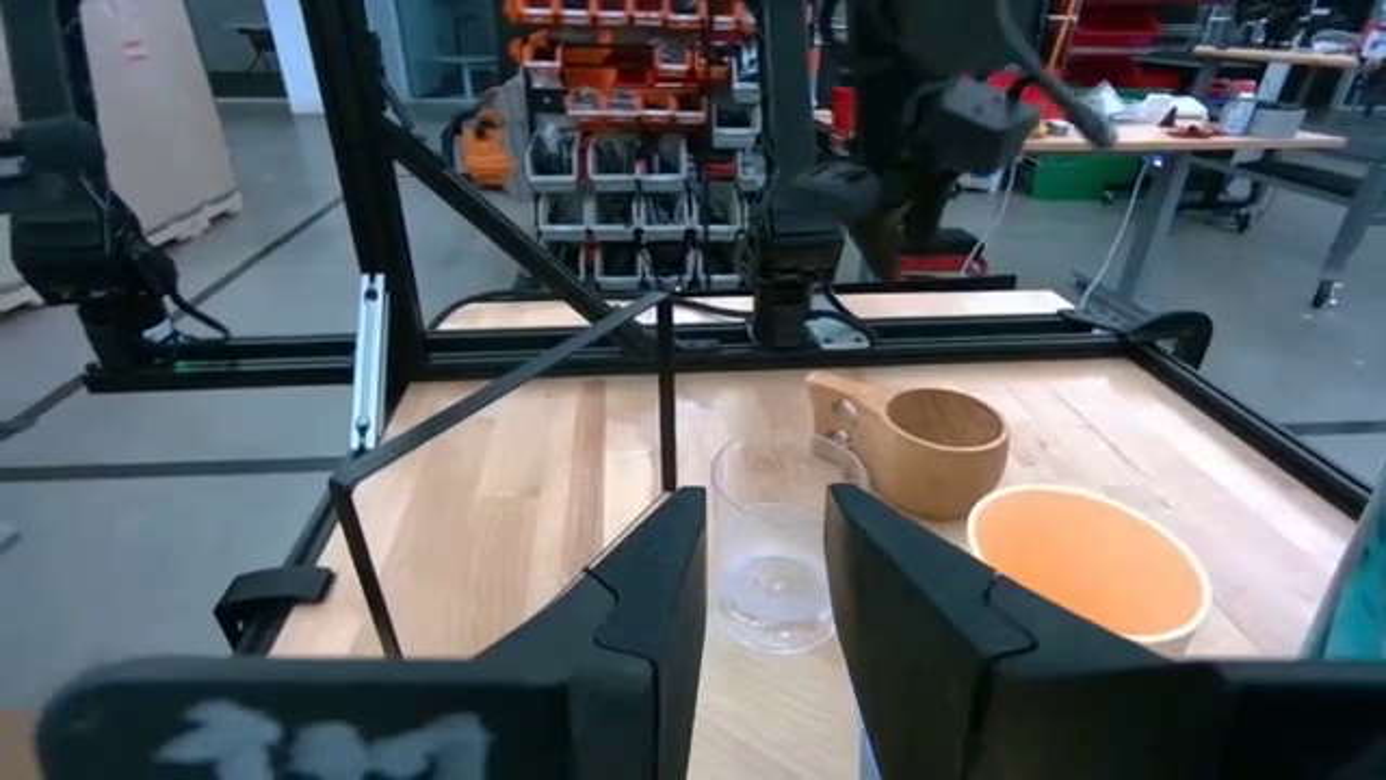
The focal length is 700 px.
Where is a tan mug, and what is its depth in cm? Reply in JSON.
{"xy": [945, 473], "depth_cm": 46.4}
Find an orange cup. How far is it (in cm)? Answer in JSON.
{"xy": [1070, 542], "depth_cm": 30.2}
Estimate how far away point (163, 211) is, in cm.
331.3
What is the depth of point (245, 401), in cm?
222.4
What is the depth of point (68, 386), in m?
2.28
